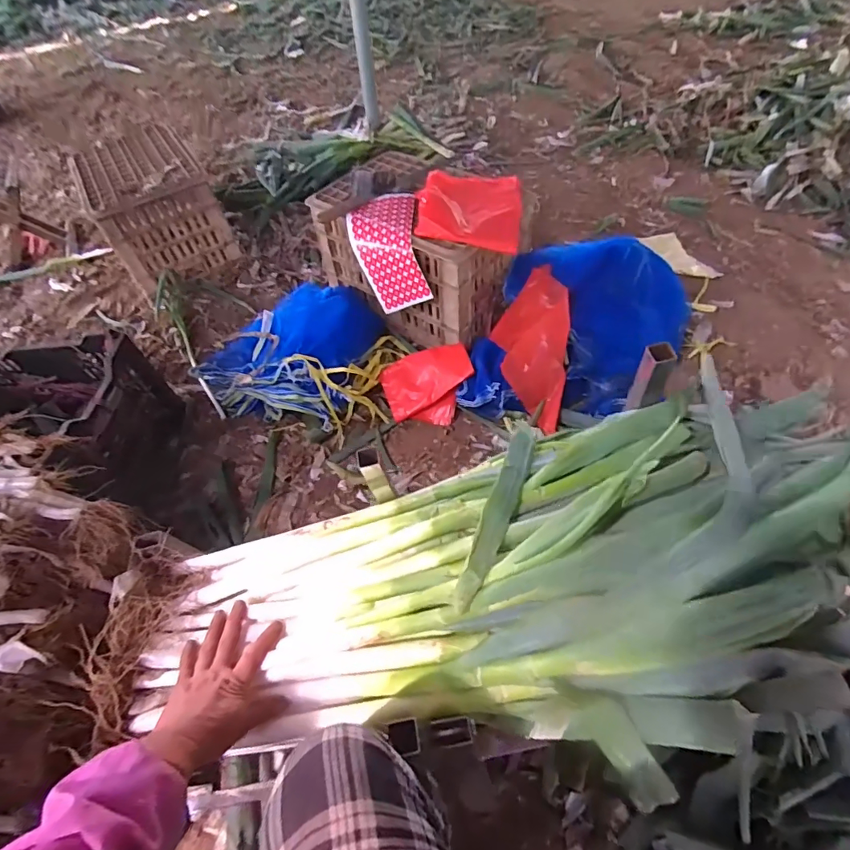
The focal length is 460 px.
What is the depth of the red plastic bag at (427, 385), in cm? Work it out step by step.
Opposite edges: (381, 374), (472, 374)
Real size ≈ 21.7 cm
Apparent size = 472 − 381 = 91 px
Distance = focal length × real size ÷ apparent size = 460 × 21.7 ÷ 91 = 109.7 cm
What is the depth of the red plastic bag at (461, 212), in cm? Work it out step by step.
Opposite edges: (417, 214), (522, 214)
Real size ≈ 24.1 cm
Apparent size = 522 − 417 = 105 px
Distance = focal length × real size ÷ apparent size = 460 × 24.1 ÷ 105 = 105.6 cm
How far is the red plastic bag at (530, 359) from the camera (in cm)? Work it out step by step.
Opposite edges: (550, 271), (537, 426)
Real size ≈ 35.5 cm
Apparent size = √((550 − 537)² + (426 − 271)²) = 156 px
Distance = focal length × real size ÷ apparent size = 460 × 35.5 ÷ 156 = 104.7 cm
